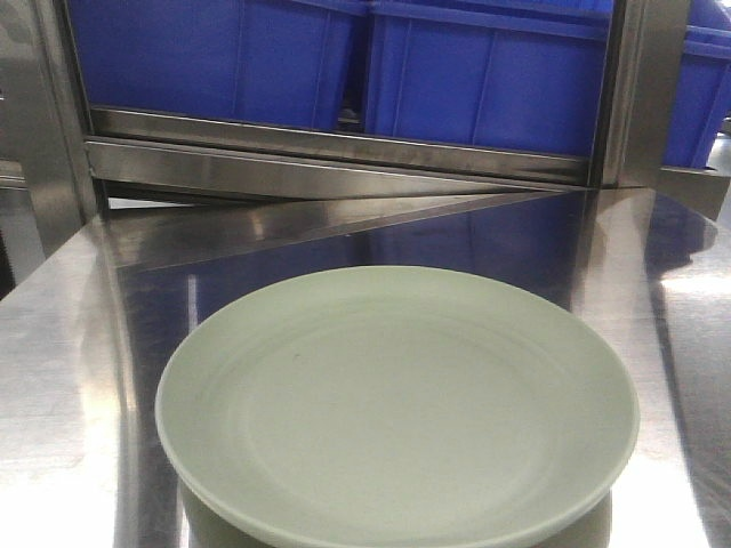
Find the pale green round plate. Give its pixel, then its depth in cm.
(361, 405), 28.6 cm
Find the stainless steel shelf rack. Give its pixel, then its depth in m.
(189, 210), 0.668 m
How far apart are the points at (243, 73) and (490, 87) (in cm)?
30.3
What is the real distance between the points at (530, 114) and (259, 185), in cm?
34.3
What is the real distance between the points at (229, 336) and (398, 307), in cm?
11.2
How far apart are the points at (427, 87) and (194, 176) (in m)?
0.292
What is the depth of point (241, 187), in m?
0.616
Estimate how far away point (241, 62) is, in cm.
68.9
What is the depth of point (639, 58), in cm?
59.7
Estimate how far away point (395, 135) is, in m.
0.684
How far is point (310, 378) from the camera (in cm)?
30.9
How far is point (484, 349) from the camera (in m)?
0.336
